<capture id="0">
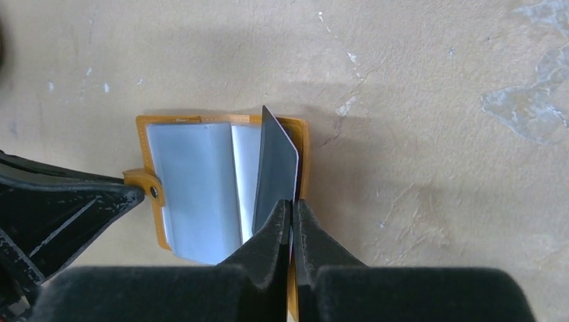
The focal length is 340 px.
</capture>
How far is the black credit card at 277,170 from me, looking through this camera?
6.4 in
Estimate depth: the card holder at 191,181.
8.6 in
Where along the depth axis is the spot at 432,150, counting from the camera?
6.3 in
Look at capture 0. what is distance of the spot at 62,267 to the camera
8.1 in
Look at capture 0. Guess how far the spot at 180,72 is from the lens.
8.8 in
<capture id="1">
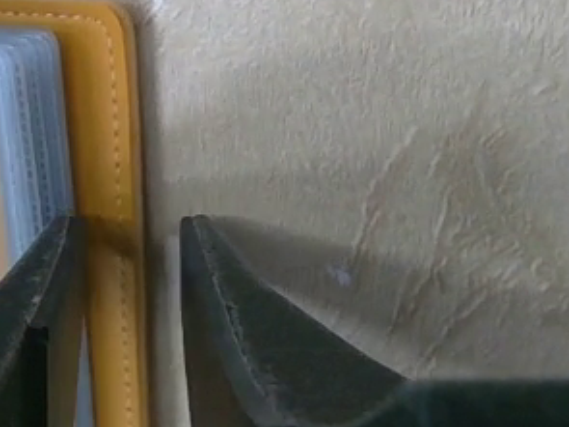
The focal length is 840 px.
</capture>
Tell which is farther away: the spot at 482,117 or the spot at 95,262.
the spot at 95,262
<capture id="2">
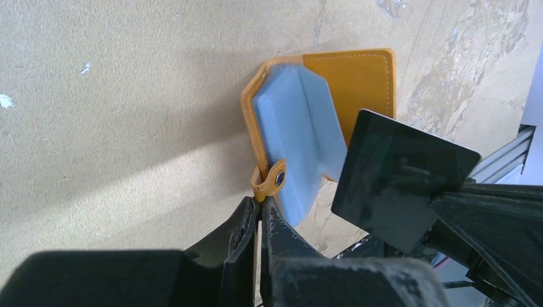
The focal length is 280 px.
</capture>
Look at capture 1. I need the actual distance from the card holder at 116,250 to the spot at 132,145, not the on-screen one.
0.8 in
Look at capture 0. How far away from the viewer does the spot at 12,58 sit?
12.2 in
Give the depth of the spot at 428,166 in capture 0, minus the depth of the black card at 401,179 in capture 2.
0.9 in
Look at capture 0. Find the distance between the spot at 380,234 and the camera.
7.2 in
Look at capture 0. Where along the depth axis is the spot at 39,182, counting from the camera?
7.3 in
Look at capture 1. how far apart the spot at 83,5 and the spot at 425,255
2.8 in
